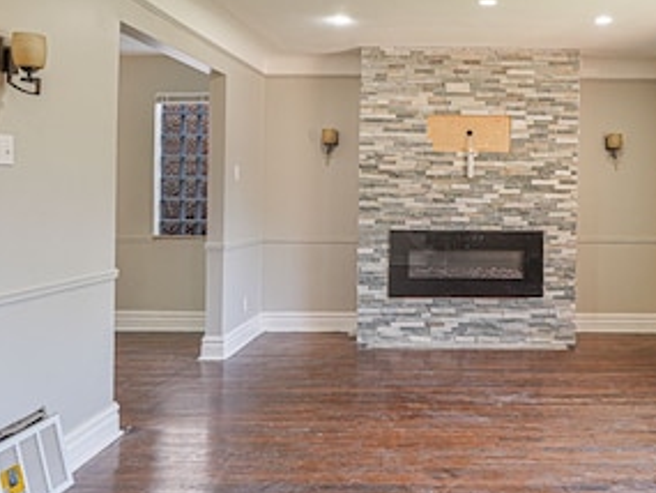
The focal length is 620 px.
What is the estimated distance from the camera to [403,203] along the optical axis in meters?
5.24

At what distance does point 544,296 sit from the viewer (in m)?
5.03

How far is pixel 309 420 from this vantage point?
3.72 meters

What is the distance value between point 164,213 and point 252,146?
1117mm

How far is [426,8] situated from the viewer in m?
3.90

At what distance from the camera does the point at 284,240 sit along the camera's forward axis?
234 inches

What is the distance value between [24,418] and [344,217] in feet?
10.8

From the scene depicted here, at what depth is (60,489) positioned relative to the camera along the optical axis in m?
3.06

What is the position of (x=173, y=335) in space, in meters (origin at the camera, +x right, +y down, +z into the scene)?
(-1.27, 0.74, 6.02)

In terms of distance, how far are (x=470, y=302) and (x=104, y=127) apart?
10.2ft

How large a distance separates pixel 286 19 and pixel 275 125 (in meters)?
1.56

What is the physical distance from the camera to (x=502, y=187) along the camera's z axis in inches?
199

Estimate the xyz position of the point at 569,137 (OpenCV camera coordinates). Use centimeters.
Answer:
(207, -94, 494)

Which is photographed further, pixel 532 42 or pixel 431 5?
pixel 532 42

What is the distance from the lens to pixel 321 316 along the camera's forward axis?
5.96 metres

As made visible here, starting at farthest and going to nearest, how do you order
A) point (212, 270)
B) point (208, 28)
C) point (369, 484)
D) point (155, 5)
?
point (212, 270)
point (208, 28)
point (155, 5)
point (369, 484)

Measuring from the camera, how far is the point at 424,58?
510cm

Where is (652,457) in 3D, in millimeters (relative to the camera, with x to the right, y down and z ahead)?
(1594, 1038, 2863)

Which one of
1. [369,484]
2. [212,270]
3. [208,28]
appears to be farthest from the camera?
[212,270]

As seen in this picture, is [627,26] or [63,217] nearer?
[63,217]

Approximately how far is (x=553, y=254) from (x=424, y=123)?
157cm

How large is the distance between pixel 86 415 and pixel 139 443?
0.31m

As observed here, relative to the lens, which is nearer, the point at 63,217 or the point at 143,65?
the point at 63,217
